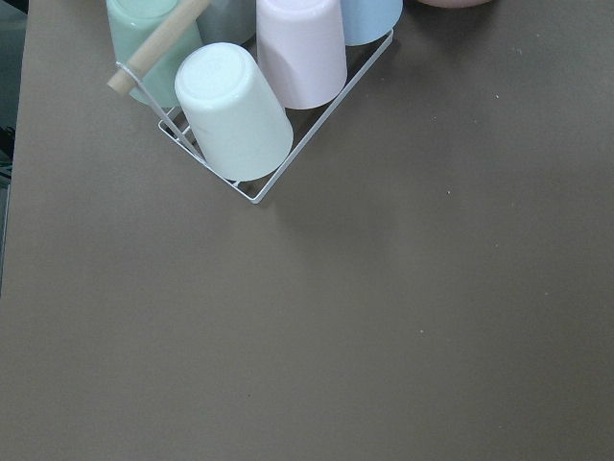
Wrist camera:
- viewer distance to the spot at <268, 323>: 42 cm.
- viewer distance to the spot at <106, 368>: 43 cm.
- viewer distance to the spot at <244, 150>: 33 cm.
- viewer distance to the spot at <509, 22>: 46 cm.
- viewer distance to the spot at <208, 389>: 42 cm.
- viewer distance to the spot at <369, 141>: 45 cm.
